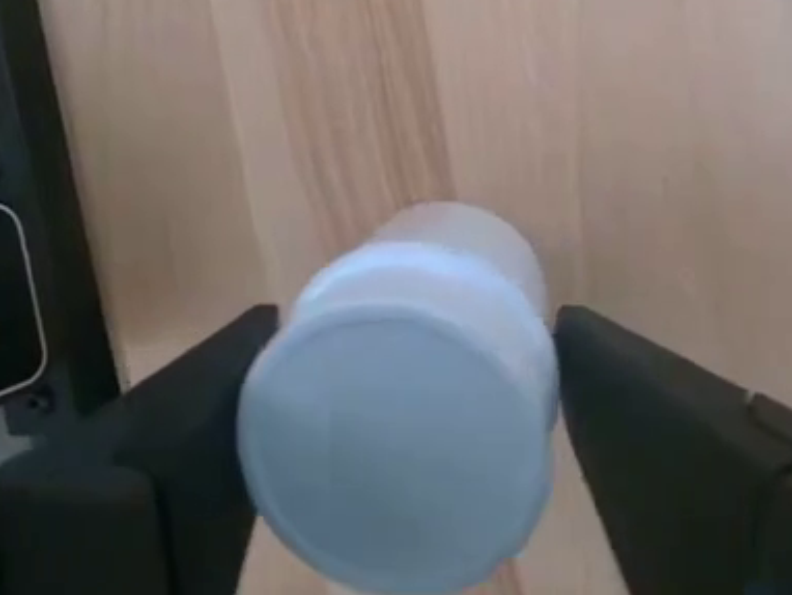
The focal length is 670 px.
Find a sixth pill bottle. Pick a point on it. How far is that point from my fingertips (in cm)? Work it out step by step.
Where the fingertips would meet: at (428, 338), depth ~ 10.9 cm
Sixth pill bottle: at (401, 397), depth ~ 7.7 cm
Ahead = object depth - fingertip depth = 7.7 - 10.9 = -3.2 cm
Right of the fingertips ~ -0.6 cm
Down from the fingertips ~ 0.1 cm
Total distance = sqrt(ahead**2 + right**2 + down**2) = sqrt((-3.2)**2 + (-0.6)**2 + 0.1**2) = 3.3 cm
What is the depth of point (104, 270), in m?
0.175
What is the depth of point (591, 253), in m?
0.136
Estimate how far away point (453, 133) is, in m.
0.141
